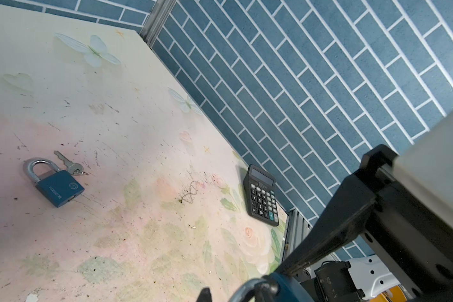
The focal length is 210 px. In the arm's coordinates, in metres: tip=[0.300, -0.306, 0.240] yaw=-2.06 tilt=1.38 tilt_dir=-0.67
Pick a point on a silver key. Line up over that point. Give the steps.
Silver key: at (74, 168)
Where the gripper would land: (230, 295)
Offset right in the picture: about -0.095 m
Offset up in the picture: about 0.201 m
Picture right, in the arm's axes = (cos(yaw), sin(yaw)) = (cos(-2.06), sin(-2.06)) = (-0.470, -0.883)
Picture up, in the arm's axes = (-sin(yaw), cos(yaw)) = (0.883, -0.470)
Move = offset right * picture right + offset up * picture up = -0.095 * (-0.470, -0.883) + 0.201 * (0.883, -0.470) = (0.222, -0.011) m
Target = tip + move = (0.300, -0.306) + (0.222, -0.011) = (0.522, -0.317) m
Length of the move = sqrt(0.222^2 + (-0.011)^2) = 0.222 m
Already lined up (within 0.02 m)? 0.222 >= 0.02, so no
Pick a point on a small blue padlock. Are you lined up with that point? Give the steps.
Small blue padlock: at (59, 186)
Where the gripper would land: (230, 295)
Offset right in the picture: about -0.095 m
Offset up in the picture: about 0.158 m
Picture right, in the arm's axes = (cos(yaw), sin(yaw)) = (cos(-2.06), sin(-2.06)) = (-0.470, -0.883)
Picture up, in the arm's axes = (-sin(yaw), cos(yaw)) = (0.883, -0.470)
Move = offset right * picture right + offset up * picture up = -0.095 * (-0.470, -0.883) + 0.158 * (0.883, -0.470) = (0.184, 0.010) m
Target = tip + move = (0.300, -0.306) + (0.184, 0.010) = (0.484, -0.296) m
Length of the move = sqrt(0.184^2 + 0.010^2) = 0.184 m
Lined up (within 0.02 m)? 0.184 >= 0.02, so no
